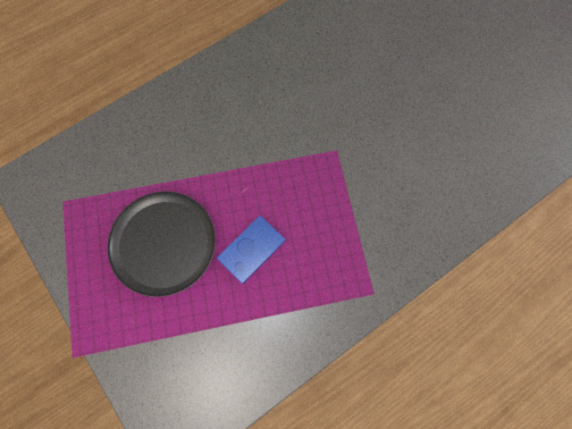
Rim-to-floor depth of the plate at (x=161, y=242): 0.011 m
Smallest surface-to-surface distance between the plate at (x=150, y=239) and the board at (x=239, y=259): 0.006 m
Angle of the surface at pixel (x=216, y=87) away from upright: 90°
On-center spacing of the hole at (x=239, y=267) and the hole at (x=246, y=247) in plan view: 0.032 m
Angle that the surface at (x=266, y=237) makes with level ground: 0°
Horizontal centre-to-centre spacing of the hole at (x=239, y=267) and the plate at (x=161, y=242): 0.124 m
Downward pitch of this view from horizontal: 74°
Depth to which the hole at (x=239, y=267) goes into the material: 0.003 m
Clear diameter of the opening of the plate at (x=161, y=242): 0.161 m
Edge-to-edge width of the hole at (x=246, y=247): 0.028 m
